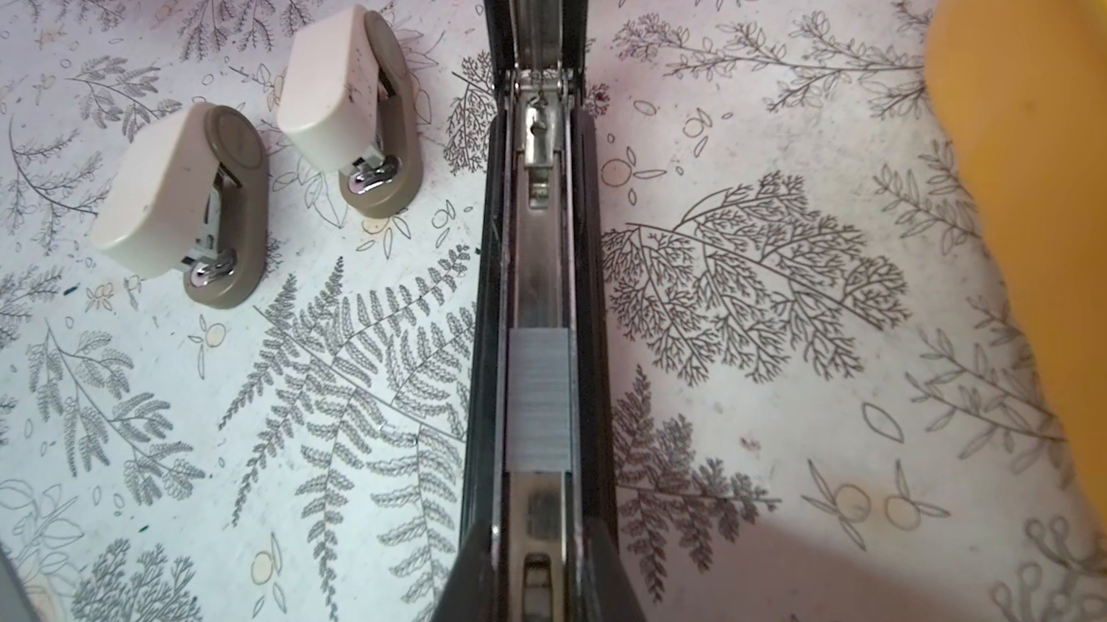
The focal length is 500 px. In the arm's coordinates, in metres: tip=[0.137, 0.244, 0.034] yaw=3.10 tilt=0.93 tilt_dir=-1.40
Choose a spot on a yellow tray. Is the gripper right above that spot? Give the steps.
Yellow tray: at (1095, 101)
Going straight down, the gripper lands at: (534, 551)
Offset right in the image ≈ 0.093 m
Offset up in the image ≈ 0.055 m
Image right, in the arm's axes = (cos(yaw), sin(yaw)) = (cos(3.10), sin(3.10)) = (-0.999, 0.042)
Image up, in the arm's axes = (-sin(yaw), cos(yaw)) = (-0.042, -0.999)
Move = offset right × image right + offset up × image up = 0.093 × (-0.999, 0.042) + 0.055 × (-0.042, -0.999) = (-0.095, -0.051) m
New position = tip + move = (0.137, 0.244) + (-0.095, -0.051) = (0.042, 0.193) m
Distance to move = √((-0.095)² + (-0.051)²) = 0.108 m
Lined up (within 0.02 m)? 0.108 ≥ 0.02, so no
